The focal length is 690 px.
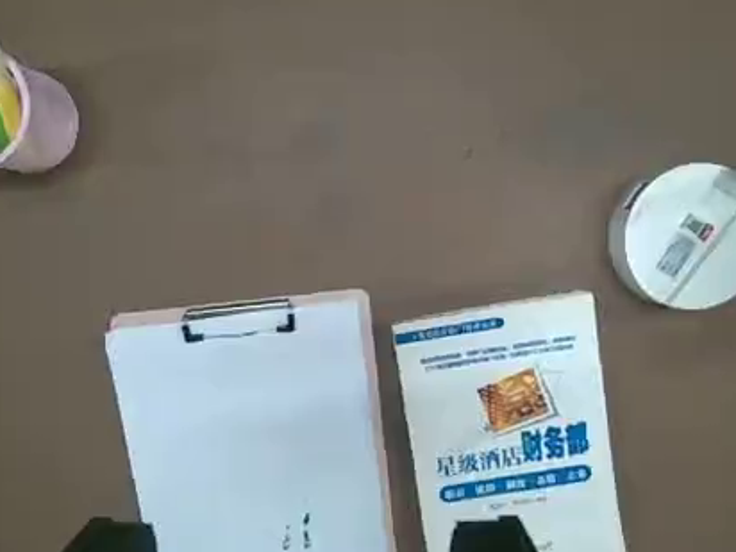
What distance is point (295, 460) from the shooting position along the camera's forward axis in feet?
1.950

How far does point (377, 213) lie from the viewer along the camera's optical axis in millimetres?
583

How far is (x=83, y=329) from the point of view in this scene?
1.924 feet

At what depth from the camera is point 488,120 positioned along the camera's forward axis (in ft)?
1.898

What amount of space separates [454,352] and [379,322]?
0.225ft

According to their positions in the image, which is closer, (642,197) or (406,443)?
(642,197)

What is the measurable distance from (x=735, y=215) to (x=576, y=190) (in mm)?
123

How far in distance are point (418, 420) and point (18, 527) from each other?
0.374 meters

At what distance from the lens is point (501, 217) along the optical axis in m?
0.586

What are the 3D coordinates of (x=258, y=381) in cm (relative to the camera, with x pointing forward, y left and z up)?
(58.6, 9.4, -9.0)

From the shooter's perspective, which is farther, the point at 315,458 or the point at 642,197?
the point at 315,458

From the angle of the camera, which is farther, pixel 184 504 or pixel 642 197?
pixel 184 504

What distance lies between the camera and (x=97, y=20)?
56.3 centimetres

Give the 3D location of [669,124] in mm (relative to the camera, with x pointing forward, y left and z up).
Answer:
(583, -249, 125)

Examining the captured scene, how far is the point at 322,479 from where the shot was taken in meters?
0.597

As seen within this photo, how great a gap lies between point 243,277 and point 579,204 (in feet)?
0.949

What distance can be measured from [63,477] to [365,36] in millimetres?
461

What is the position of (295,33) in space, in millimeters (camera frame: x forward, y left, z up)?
(568, 59, 196)

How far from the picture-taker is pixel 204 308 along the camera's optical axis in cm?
58.5

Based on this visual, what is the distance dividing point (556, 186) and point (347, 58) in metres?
0.202

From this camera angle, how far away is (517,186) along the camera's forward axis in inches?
23.00
